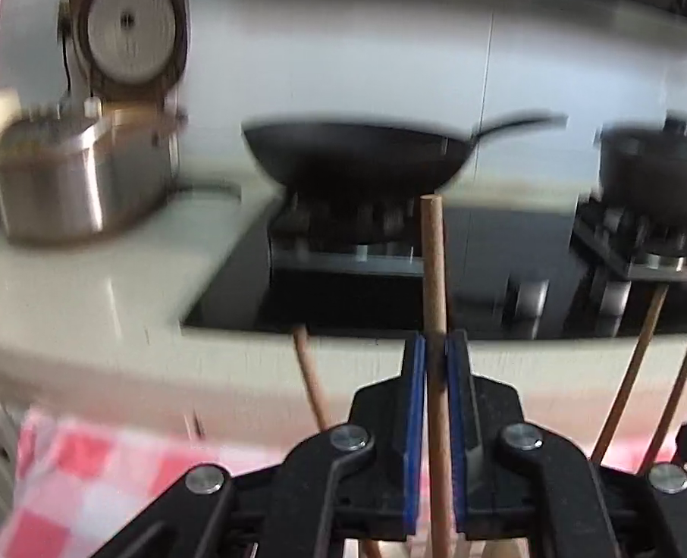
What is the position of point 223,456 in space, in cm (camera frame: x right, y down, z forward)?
(-12.1, 17.1, 42.1)

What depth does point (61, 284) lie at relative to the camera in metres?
0.52

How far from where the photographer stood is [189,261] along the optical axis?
1.929 ft

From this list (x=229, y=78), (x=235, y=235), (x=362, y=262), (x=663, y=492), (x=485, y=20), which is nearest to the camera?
(x=663, y=492)

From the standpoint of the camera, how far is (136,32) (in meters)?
0.72

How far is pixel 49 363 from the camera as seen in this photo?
15.39 inches

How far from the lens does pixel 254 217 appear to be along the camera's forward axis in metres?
0.74

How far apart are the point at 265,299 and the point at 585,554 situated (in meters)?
0.47

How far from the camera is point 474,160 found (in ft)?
2.88

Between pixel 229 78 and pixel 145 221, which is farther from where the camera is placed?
pixel 229 78

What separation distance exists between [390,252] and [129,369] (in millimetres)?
337

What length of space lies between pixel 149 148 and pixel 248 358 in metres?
0.43

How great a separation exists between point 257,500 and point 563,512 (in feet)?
0.17

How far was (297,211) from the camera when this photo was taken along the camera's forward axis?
0.58 m

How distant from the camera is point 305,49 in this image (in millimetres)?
809

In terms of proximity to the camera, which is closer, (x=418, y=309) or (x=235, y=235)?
(x=418, y=309)

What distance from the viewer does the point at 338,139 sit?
0.70m

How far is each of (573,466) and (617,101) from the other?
97.7 cm

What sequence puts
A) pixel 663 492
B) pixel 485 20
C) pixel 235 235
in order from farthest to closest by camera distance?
pixel 485 20 > pixel 235 235 > pixel 663 492

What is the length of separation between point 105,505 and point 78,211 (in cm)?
39.9

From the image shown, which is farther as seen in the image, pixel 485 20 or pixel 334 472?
pixel 485 20

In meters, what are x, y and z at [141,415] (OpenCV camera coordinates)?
(-0.205, 0.137, 0.424)

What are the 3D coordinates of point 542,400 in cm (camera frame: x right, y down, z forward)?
(16.5, 10.7, 36.5)
